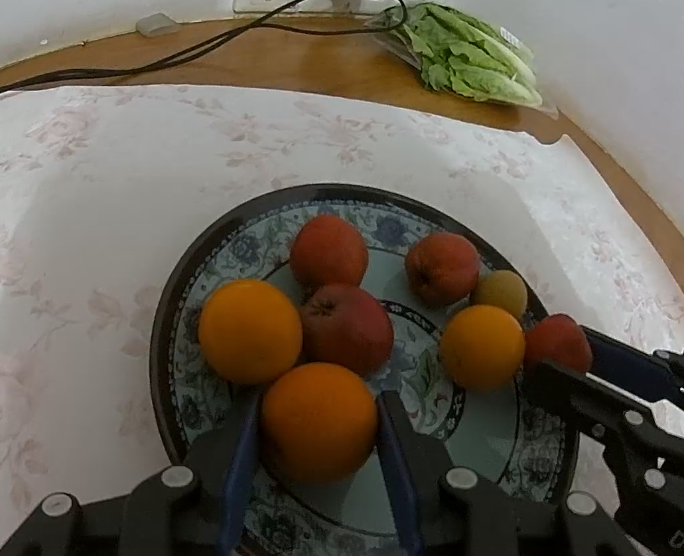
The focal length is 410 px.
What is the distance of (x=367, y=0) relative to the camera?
1.532ft

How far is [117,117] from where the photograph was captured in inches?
8.32

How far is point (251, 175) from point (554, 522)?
0.20 metres

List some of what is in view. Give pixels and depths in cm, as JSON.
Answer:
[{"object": "plate", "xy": [172, 373], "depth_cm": 11.4}, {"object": "orange", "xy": [320, 422], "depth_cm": 10.1}]

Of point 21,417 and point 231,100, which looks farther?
point 231,100

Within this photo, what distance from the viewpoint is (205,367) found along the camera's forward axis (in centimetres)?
12.6

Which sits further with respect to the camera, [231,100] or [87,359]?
[231,100]

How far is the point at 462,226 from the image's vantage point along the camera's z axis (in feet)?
0.66

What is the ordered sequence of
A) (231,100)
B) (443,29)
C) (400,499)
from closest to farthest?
1. (400,499)
2. (231,100)
3. (443,29)

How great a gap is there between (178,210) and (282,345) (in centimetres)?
9.9

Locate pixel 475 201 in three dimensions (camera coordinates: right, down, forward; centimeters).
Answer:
(8.9, -5.1, 25.8)

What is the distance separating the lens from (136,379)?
0.12 m

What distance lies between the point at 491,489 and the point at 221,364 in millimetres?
79

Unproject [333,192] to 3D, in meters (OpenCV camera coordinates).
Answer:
(-0.004, -0.040, 0.188)

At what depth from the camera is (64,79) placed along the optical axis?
0.22 m

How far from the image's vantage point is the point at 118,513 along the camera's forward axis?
6.3cm

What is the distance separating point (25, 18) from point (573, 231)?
0.48m

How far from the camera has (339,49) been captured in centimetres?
37.8
